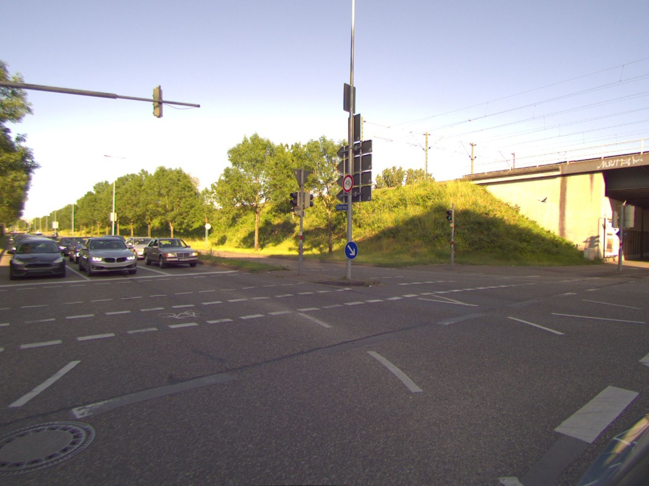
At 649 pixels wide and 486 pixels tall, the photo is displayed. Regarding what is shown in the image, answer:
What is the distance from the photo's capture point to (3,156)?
1590 centimetres

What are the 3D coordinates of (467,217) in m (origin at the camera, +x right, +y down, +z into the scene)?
(10.57, -1.82, 30.59)

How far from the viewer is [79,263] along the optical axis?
1748cm

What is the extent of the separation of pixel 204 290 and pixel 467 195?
27.1m

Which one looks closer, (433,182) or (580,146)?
(580,146)

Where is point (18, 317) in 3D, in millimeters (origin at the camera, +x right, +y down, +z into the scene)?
(-5850, 1370, 7385)

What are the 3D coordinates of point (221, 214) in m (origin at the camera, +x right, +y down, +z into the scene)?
(-17.75, -4.68, 68.11)

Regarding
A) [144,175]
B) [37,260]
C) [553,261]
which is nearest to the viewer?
[37,260]

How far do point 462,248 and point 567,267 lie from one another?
20.0ft

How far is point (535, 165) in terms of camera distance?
108 feet

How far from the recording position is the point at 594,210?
29097 millimetres

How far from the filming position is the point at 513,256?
25947mm

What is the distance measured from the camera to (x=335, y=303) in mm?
9259

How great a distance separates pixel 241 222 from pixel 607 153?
46.7 metres

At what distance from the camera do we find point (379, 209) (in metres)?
36.2

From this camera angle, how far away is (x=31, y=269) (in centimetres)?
1388

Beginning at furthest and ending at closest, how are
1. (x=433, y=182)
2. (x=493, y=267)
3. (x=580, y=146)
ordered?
1. (x=433, y=182)
2. (x=580, y=146)
3. (x=493, y=267)

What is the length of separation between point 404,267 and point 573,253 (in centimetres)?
1333

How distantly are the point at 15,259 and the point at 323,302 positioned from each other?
12.2 metres

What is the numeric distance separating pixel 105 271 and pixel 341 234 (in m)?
23.7

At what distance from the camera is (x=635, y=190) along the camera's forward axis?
32080 mm

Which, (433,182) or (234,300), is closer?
(234,300)

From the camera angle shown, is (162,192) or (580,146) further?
(162,192)
